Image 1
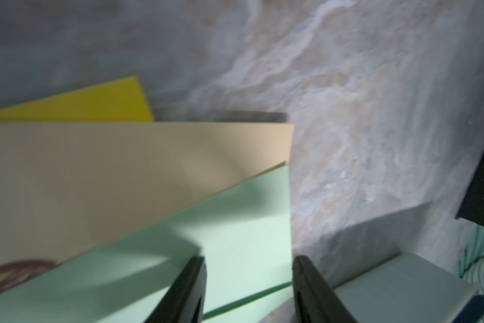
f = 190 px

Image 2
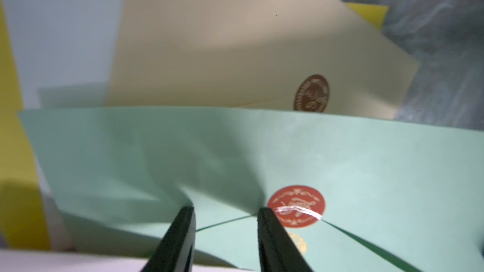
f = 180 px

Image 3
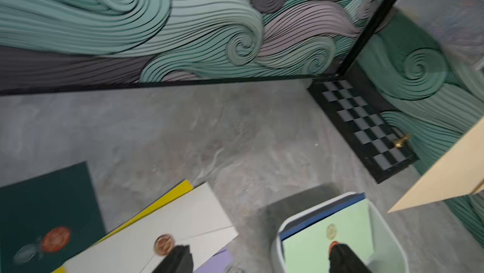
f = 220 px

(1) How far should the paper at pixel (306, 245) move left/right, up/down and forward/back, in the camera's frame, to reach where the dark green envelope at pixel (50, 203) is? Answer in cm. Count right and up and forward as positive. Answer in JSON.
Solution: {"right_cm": -39.5, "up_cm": 7.5, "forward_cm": -2.9}
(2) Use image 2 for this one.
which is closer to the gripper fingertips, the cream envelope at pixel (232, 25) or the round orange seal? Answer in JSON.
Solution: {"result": "round orange seal"}
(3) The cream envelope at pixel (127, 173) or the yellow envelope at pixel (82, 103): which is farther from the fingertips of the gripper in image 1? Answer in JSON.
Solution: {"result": "yellow envelope"}
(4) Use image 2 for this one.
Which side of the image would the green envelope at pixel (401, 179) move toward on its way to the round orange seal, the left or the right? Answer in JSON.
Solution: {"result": "left"}
